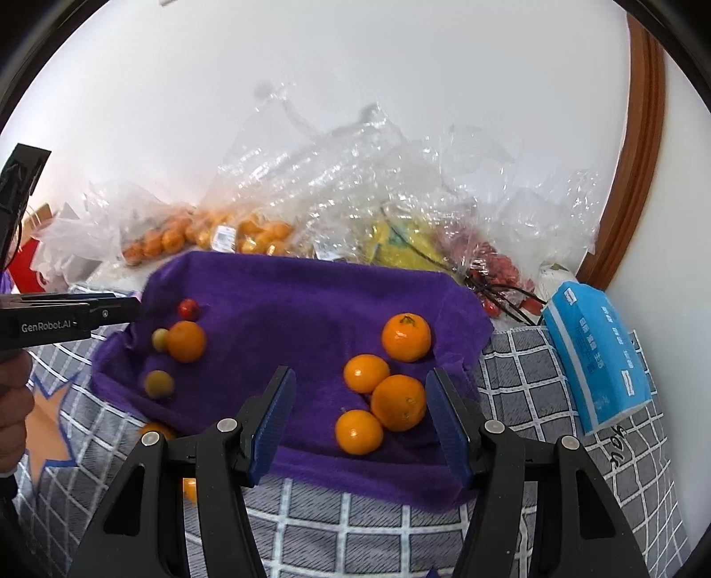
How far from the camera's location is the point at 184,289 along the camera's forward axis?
288 millimetres

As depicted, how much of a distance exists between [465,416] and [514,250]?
33.0 cm

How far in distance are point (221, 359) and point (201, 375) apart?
26 millimetres

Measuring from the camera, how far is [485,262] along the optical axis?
311 mm

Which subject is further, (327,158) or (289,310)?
(327,158)

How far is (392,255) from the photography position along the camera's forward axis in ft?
1.04

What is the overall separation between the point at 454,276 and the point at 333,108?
280 mm

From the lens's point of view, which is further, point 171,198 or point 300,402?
point 171,198

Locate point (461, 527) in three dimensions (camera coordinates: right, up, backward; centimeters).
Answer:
(7.0, -15.6, -13.4)

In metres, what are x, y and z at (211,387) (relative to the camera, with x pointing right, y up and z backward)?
(-0.132, -0.075, -0.210)

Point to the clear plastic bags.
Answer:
(249, 234)

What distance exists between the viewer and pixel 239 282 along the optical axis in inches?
11.94

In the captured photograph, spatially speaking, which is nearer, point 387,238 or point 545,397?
point 545,397

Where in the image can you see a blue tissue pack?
(596, 356)

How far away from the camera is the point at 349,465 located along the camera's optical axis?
0.15 metres

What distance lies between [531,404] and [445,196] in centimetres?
22.1

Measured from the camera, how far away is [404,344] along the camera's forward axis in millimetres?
226

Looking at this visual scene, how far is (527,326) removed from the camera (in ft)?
0.87

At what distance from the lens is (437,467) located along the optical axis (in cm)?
14.6
